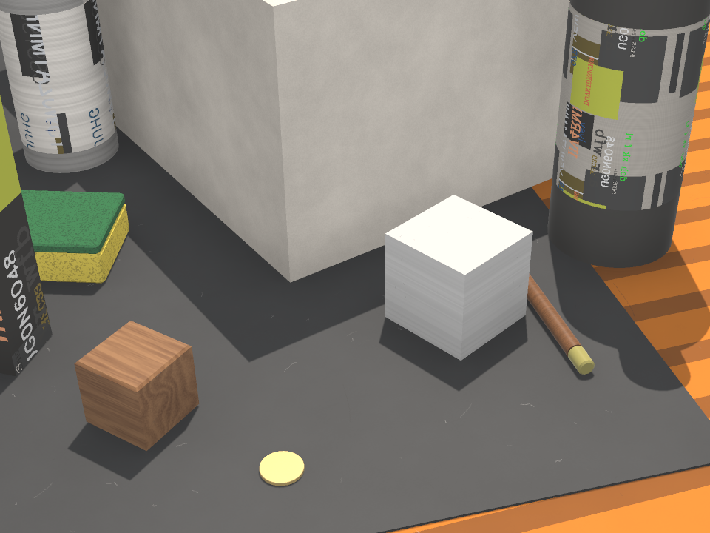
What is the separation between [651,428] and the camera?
546mm

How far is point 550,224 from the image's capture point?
682 millimetres

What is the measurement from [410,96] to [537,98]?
105 millimetres

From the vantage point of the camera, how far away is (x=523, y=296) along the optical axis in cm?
61.3

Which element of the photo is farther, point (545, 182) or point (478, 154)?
point (545, 182)

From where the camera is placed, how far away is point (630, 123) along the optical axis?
606 millimetres

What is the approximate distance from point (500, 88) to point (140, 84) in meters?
0.25

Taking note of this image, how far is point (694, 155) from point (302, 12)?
1.108 ft

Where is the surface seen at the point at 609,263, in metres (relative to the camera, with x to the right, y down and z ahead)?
(0.151, -0.002, 0.659)

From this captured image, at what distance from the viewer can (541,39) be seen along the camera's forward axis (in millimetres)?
679

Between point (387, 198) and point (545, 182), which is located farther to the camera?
point (545, 182)

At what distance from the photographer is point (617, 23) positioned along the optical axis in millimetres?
578

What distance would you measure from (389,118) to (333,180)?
0.159 feet

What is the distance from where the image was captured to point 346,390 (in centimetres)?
57.3

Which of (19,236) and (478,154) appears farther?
(478,154)

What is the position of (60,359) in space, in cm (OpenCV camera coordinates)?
(-15.9, 5.0, 59.8)

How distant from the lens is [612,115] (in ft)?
1.99
